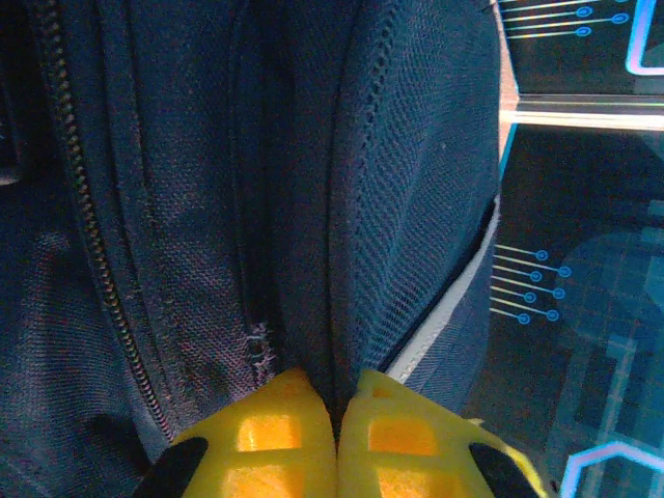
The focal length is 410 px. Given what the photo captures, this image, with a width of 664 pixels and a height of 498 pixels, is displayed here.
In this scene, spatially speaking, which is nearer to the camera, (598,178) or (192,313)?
(192,313)

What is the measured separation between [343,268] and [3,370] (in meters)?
0.084

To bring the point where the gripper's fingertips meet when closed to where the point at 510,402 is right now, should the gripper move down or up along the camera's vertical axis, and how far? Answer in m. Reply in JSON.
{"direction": "down", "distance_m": 0.218}

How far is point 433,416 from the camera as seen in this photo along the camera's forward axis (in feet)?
0.230

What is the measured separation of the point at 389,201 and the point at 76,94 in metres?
0.066

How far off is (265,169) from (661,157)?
76.0 centimetres

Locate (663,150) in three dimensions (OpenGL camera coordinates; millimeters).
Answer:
(519, 153, -626)

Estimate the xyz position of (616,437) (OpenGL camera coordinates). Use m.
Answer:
(0.414, -0.274, -0.580)

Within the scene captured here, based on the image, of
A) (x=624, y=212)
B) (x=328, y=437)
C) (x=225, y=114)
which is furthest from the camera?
(x=624, y=212)

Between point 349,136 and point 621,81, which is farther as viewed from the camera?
point 621,81

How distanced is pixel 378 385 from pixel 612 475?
0.696 metres

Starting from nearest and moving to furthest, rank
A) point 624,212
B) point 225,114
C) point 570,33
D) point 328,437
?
point 328,437
point 225,114
point 570,33
point 624,212

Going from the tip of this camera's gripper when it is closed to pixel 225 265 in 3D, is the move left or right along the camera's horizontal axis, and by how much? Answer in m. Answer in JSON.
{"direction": "left", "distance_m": 0.028}

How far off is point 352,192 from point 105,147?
5.3 centimetres

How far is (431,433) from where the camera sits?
0.067 meters

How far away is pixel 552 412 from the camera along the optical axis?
2.052 feet

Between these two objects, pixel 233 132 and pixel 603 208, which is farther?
pixel 603 208

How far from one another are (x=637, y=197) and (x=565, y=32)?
0.282 meters

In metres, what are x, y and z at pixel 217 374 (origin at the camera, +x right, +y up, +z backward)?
(-0.031, -0.034, -0.108)

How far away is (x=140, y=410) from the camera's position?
0.111 m

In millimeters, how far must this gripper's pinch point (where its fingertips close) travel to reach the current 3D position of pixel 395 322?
28

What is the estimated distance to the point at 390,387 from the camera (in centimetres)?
8.2

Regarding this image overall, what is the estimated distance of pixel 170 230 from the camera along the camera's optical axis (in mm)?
93

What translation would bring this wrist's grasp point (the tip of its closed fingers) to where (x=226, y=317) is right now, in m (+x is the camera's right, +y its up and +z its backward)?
(-0.028, 0.016, -0.011)

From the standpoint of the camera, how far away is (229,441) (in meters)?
0.063

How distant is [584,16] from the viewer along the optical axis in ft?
1.676

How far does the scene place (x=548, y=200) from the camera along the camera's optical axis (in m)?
0.696
